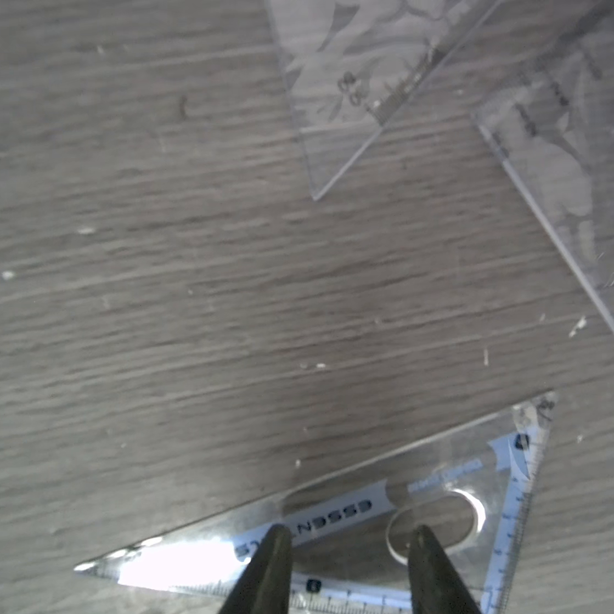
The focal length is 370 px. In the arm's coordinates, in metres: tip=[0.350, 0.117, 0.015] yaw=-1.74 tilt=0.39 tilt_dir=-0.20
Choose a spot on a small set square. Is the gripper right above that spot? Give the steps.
Small set square: pixel (348, 507)
Spot straight below the gripper: (362, 531)
Gap right in the picture ≈ -0.004 m
Gap up in the picture ≈ 0.006 m
Picture right, in the arm's axes = (cos(yaw), sin(yaw)) = (cos(-1.74), sin(-1.74)) = (-0.168, -0.986)
Picture up, in the arm's axes = (-sin(yaw), cos(yaw)) = (0.986, -0.168)
Move = gap right × picture right + gap up × picture up = -0.004 × (-0.168, -0.986) + 0.006 × (0.986, -0.168) = (0.007, 0.003) m
Goal = tip + move = (0.350, 0.117) + (0.007, 0.003) = (0.357, 0.120) m
Length of the move = √(0.007² + 0.003²) = 0.008 m
Lined up (within 0.02 m)? 0.008 < 0.02, so yes
